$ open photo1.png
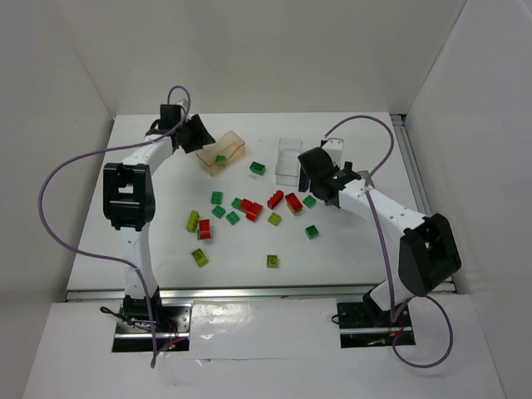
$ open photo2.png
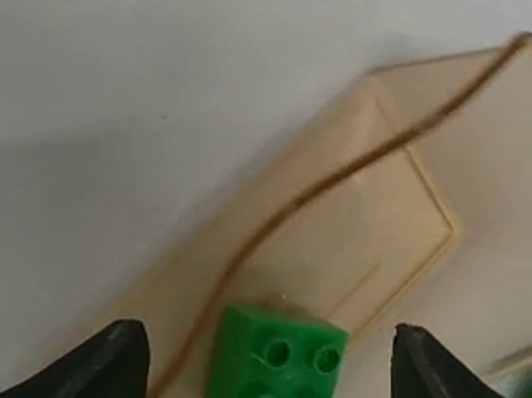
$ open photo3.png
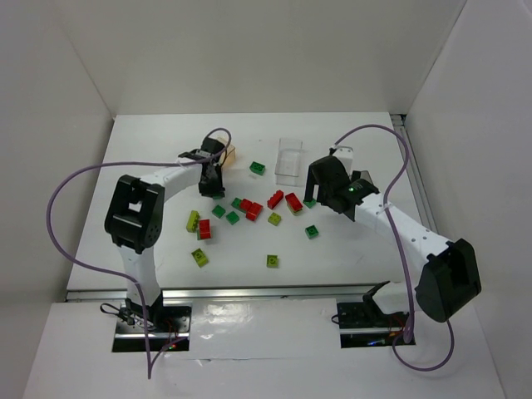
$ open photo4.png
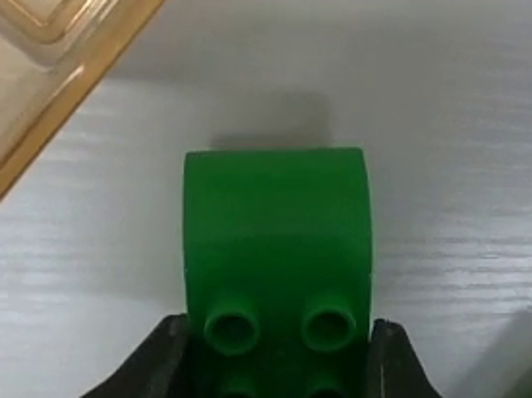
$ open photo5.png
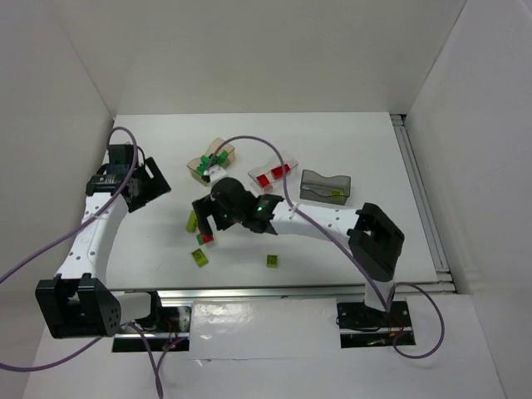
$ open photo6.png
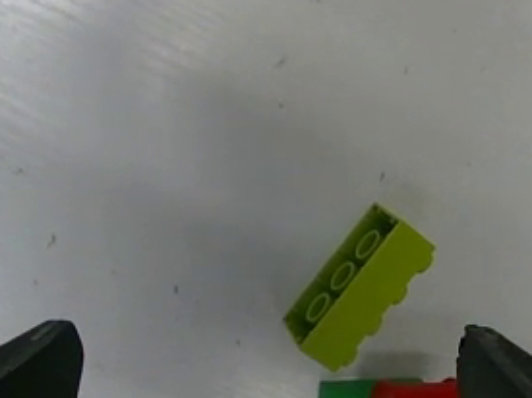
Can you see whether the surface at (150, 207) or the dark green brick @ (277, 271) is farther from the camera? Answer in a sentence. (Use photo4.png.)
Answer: The surface at (150, 207) is the farther one.
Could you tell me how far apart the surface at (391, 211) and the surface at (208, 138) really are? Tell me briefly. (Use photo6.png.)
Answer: Approximately 0.083m.
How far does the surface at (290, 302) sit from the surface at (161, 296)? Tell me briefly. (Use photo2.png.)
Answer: 0.043m
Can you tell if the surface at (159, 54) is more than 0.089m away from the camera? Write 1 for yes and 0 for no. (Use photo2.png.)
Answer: 1
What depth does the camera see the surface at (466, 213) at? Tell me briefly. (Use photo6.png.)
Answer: Estimated at 0.324m.
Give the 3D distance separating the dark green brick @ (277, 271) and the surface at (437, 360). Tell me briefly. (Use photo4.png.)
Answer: Somewhere around 0.060m.
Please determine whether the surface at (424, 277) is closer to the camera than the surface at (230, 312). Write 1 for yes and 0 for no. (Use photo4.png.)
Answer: 0
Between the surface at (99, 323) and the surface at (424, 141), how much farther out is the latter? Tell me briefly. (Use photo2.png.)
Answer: 0.049m farther.
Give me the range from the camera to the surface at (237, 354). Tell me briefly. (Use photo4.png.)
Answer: Estimated at 0.131m.
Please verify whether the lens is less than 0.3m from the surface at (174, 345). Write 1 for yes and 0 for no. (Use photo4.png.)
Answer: 1
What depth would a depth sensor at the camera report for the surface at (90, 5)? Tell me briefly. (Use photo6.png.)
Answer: Estimated at 0.277m.
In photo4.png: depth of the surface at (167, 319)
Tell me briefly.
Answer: About 0.144m from the camera.
